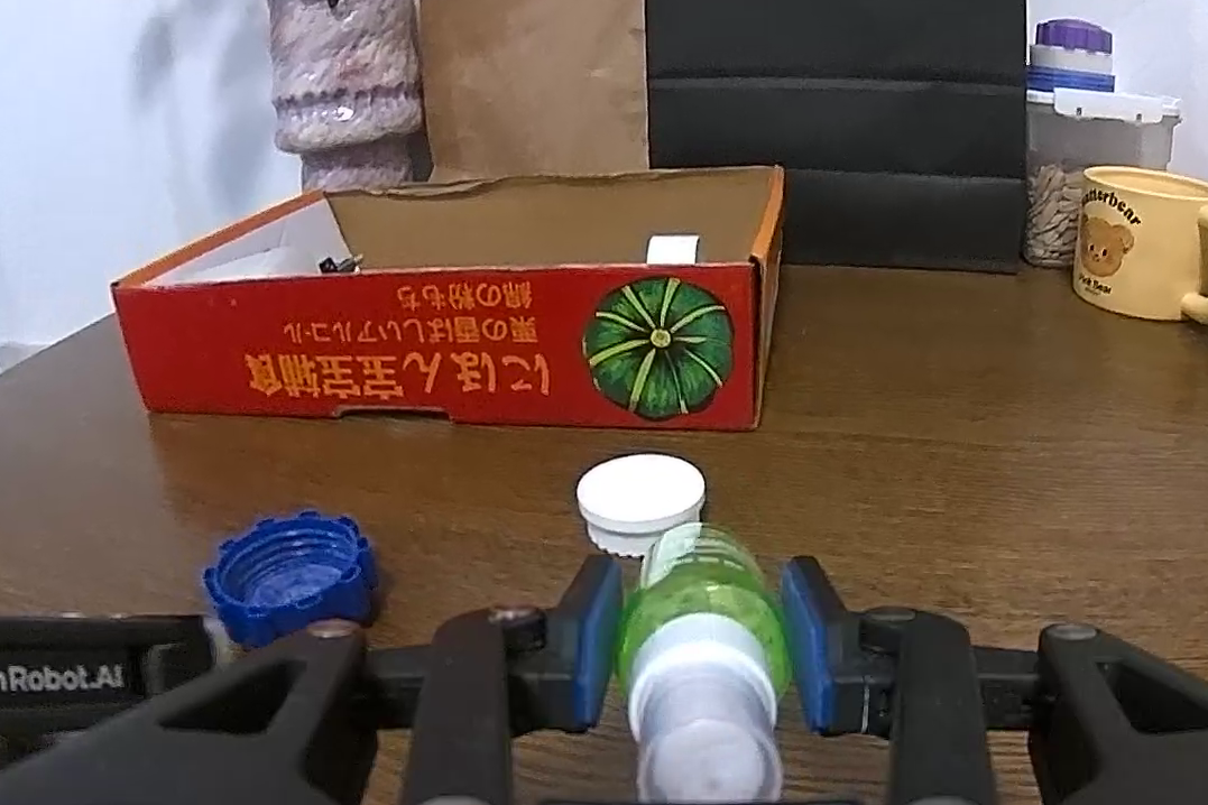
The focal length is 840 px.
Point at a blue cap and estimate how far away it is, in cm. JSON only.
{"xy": [292, 573], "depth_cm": 23.3}
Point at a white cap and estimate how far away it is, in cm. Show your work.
Pixel: (634, 497)
Endpoints: (587, 524), (702, 476)
Size in the image = √((702 − 587)² + (524 − 476)²) = 125 px
Physical size ≈ 4.1 cm
Depth = focal length × physical size / size in the image = 840 × 4.1 / 125 = 27.6 cm
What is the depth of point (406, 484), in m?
0.309
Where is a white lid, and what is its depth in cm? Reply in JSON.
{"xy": [1070, 102], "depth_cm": 48.8}
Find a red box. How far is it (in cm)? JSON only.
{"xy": [516, 299], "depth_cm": 32.5}
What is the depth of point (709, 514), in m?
0.287
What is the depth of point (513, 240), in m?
0.558
